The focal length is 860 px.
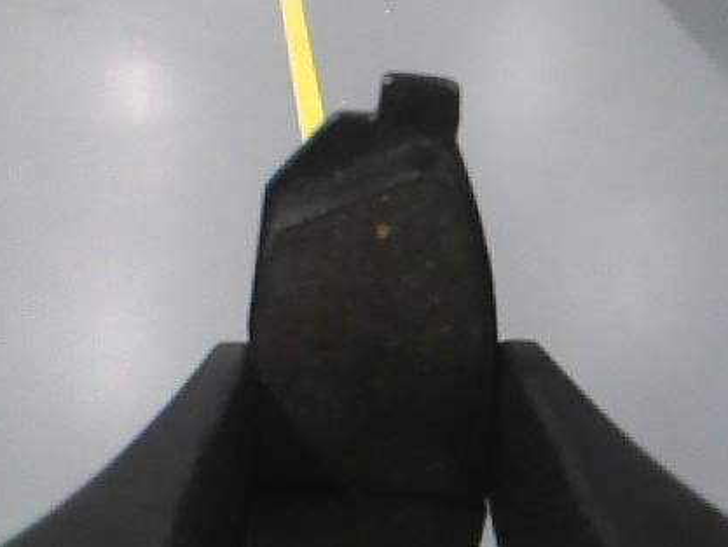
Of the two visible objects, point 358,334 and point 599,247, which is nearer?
point 358,334

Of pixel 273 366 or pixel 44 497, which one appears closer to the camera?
pixel 273 366

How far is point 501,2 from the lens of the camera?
2.314 meters

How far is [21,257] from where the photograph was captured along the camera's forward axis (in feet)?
5.212

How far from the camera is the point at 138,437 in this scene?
0.344 feet

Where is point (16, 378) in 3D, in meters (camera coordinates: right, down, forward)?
(-0.546, 0.162, 1.390)

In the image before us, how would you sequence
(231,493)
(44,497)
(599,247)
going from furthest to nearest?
(599,247) → (44,497) → (231,493)

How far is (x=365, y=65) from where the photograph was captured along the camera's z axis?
6.791ft

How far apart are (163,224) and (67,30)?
859 mm

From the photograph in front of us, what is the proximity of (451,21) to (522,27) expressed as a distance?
189 mm

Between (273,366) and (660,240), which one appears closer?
(273,366)

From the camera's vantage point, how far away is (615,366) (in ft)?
4.600

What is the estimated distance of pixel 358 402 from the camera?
122 millimetres

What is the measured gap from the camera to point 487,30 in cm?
219.8

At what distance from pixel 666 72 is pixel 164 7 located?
1.316m

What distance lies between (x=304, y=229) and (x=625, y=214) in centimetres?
164.1

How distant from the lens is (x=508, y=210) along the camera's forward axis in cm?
167.9

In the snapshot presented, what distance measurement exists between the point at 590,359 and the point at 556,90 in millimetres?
820

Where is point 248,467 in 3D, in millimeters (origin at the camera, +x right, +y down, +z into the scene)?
(-16, 26, 122)

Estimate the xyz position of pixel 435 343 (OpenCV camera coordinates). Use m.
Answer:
(0.010, 0.010, 0.119)

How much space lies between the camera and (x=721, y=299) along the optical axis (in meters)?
1.505

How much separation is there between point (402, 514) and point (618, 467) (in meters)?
0.042

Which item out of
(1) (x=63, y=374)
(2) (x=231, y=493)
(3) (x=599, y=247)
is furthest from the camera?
(3) (x=599, y=247)
